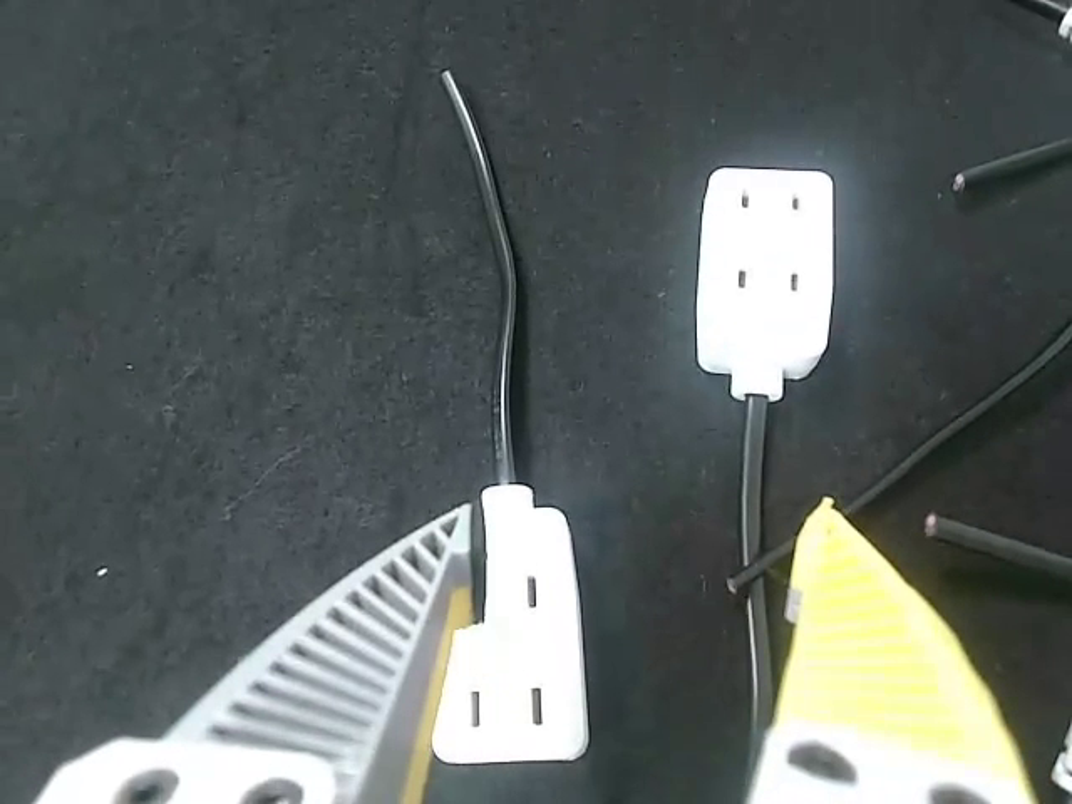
Robot gripper fingers open to 1 centimeter: is the white two-socket outlet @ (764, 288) too wide to fit between them? Format: JSON
=> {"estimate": true}
Relative to where the white two-socket outlet is in the frame, is the white outlet strip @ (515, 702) up or down? Format: JSON
=> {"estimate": "down"}
in this photo, which way does the white two-socket outlet have to slide to end up at the white outlet strip: right or left? Format: JSON
=> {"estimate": "left"}
